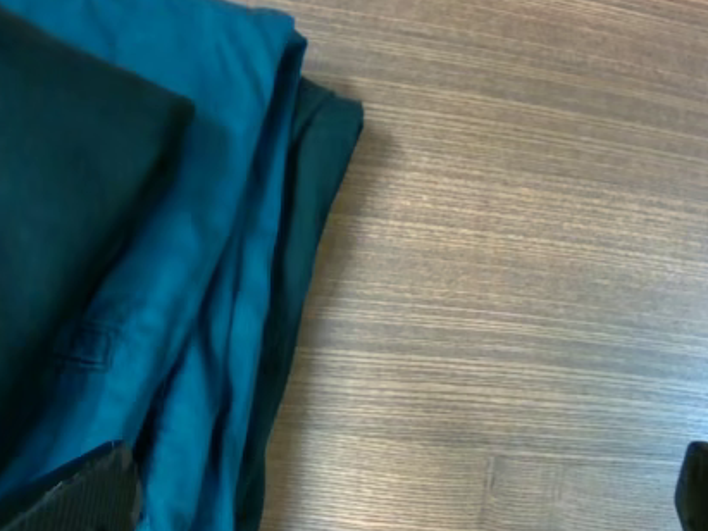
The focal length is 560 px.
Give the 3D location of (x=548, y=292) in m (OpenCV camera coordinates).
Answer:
(0.102, 0.014, 0.283)

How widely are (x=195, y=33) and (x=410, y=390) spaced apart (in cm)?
18.3

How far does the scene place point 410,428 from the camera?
27.5 centimetres

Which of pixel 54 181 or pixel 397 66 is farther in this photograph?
pixel 397 66

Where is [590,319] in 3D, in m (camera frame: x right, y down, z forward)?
(0.124, 0.028, 0.282)

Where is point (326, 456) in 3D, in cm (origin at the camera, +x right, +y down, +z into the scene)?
(-1.3, 9.2, 27.3)

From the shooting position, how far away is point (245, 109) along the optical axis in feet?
0.704

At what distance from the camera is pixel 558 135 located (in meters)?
0.292

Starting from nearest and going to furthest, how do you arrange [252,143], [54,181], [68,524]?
[68,524] → [54,181] → [252,143]

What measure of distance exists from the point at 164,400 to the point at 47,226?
72mm

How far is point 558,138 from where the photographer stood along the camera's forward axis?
29.2cm

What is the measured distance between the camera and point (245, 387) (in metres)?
0.217

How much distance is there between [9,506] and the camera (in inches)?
2.92

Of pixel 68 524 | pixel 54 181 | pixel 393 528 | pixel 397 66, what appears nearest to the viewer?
pixel 68 524

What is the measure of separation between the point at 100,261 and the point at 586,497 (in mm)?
247

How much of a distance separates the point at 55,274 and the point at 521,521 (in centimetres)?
23.4

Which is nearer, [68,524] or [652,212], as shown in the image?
[68,524]

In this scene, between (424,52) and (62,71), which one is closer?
(62,71)

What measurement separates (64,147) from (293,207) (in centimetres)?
9.0

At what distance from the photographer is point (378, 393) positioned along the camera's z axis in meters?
0.276

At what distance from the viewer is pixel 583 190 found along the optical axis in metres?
0.289

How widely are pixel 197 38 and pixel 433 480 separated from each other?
8.73 inches

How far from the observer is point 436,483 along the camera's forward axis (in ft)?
0.894
